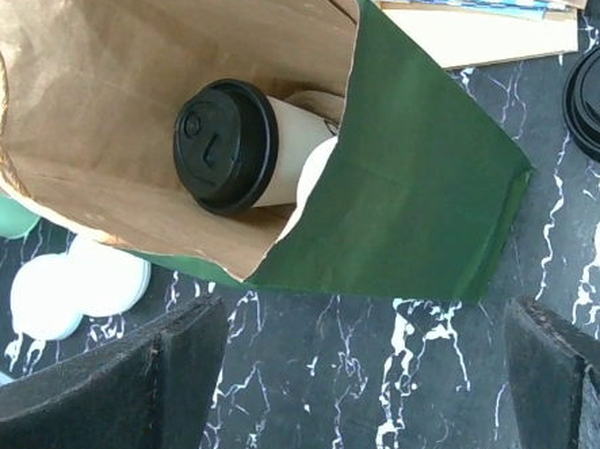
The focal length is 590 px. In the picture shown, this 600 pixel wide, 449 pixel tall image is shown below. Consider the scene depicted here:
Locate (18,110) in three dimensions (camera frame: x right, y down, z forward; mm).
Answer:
(-148, -61, 339)

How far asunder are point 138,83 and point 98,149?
0.160 feet

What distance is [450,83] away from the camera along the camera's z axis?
0.266 meters

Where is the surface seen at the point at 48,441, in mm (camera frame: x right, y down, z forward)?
(-31, 27, 77)

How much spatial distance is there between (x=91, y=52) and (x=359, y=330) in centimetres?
27.2

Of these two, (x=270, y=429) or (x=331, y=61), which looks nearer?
(x=331, y=61)

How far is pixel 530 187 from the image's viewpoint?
41.1 centimetres

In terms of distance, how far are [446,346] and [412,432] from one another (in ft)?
0.229

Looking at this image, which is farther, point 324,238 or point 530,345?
point 324,238

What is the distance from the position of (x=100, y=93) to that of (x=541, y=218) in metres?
0.301

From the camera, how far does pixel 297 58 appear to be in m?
0.385

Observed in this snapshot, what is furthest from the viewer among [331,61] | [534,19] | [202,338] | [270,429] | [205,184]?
[270,429]

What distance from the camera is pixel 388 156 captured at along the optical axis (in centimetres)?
24.5

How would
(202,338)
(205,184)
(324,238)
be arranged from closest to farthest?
(202,338) → (324,238) → (205,184)

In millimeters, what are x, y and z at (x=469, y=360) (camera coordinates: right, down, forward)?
(124, 100, 417)

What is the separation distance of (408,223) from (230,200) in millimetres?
148

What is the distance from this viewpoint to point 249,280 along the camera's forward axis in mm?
204

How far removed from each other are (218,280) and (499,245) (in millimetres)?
250

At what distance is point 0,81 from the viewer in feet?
0.934

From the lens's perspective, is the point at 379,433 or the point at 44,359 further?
the point at 44,359

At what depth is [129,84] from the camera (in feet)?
1.267

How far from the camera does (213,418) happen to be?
1.775 ft

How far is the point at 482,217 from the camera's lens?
1.182ft
